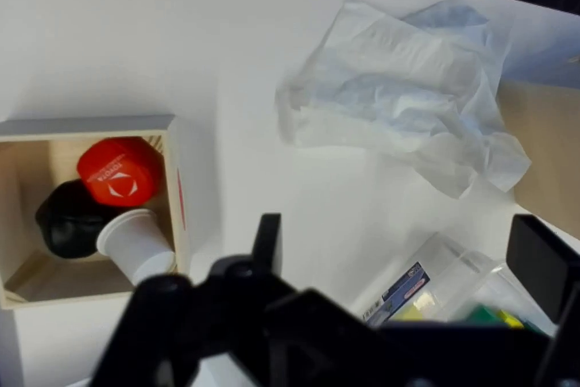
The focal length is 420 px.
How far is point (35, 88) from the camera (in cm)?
33.2
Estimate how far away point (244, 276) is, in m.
0.112
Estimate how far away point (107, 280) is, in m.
0.356
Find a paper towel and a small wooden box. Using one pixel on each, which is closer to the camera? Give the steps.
Paper towel: at (398, 94), depth ≈ 37.4 cm
Small wooden box: at (70, 129), depth ≈ 30.9 cm
Compare the depths: 30.9 < 37.4
Closer: small wooden box
